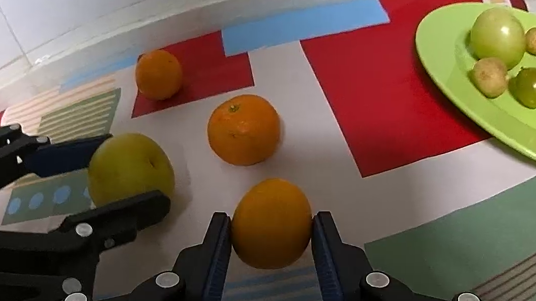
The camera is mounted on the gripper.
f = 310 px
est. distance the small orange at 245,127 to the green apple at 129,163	63 mm
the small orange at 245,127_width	41 mm
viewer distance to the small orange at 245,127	166 mm
